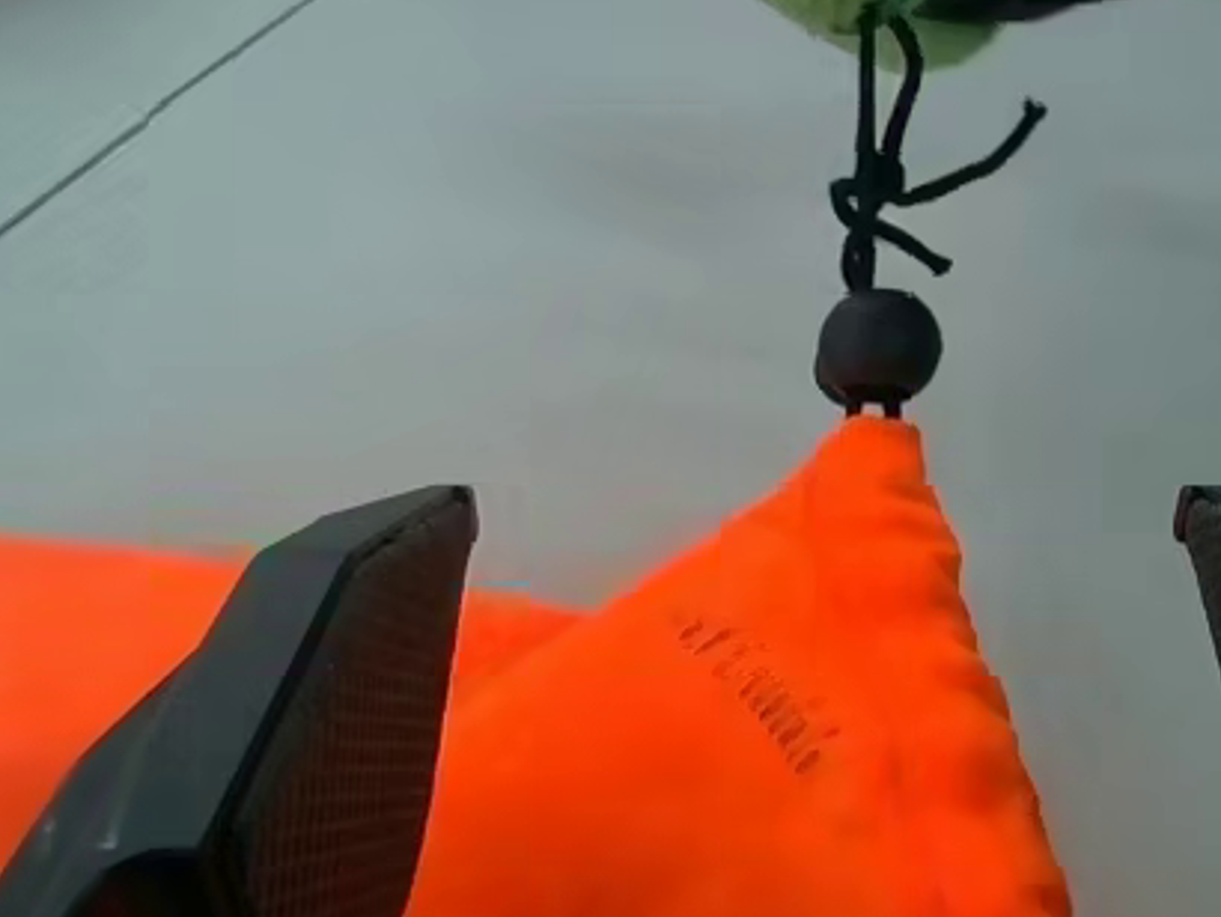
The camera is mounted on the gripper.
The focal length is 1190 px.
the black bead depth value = 15.6cm
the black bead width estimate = 1.6cm
